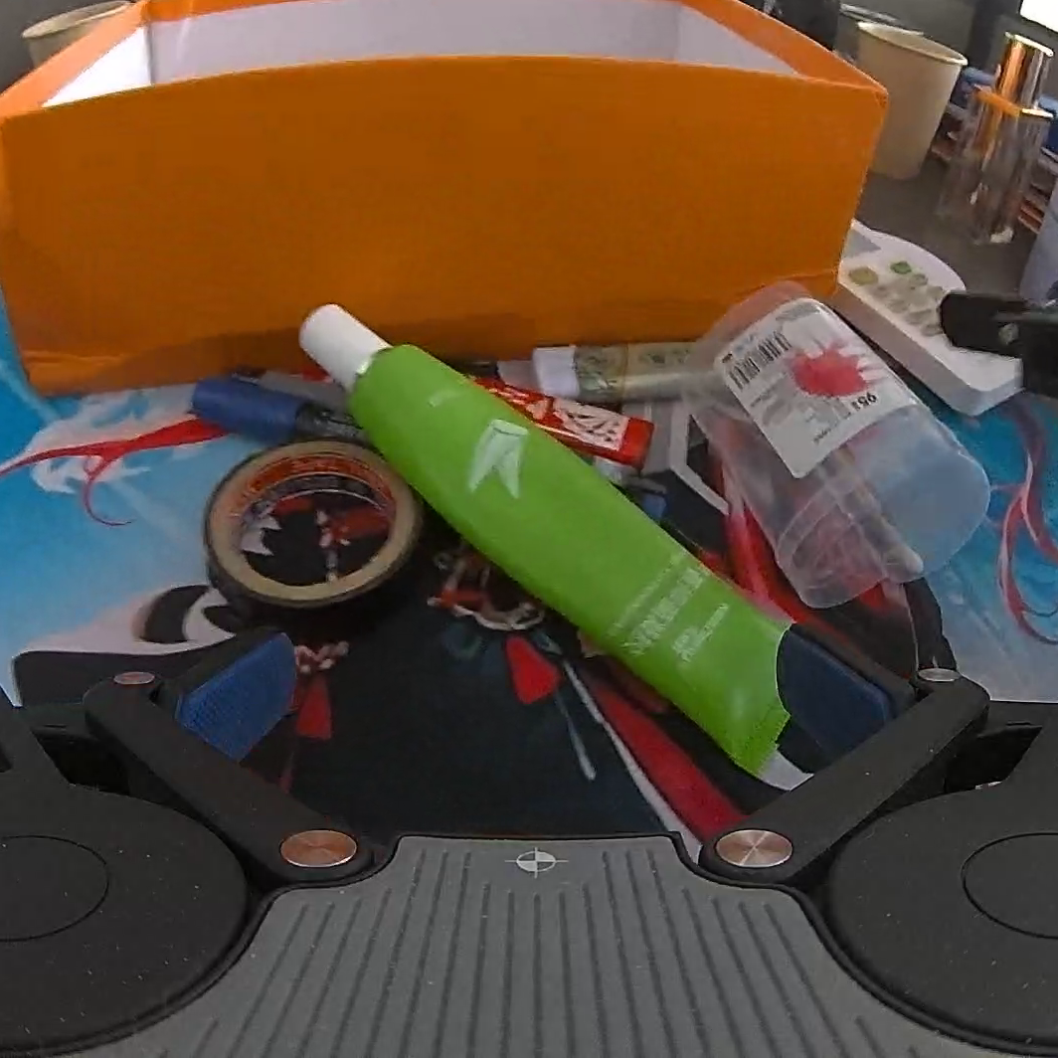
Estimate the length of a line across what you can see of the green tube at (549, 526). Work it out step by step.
Actual size ≈ 3.1 cm
Opposite edges: (509, 576), (596, 470)
Apparent size = sqrt((596 - 509)^2 + (576 - 470)^2) = 137 px
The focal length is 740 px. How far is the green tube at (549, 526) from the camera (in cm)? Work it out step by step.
Distance = focal length * actual size / apparent size = 740 * 3.1 / 137 = 16.7 cm
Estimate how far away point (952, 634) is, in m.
0.175
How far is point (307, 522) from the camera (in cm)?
19.1
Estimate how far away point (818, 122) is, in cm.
20.9
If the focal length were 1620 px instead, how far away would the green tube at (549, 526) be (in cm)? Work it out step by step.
Distance = focal length * actual size / apparent size = 1620 * 3.1 / 137 = 36.7 cm
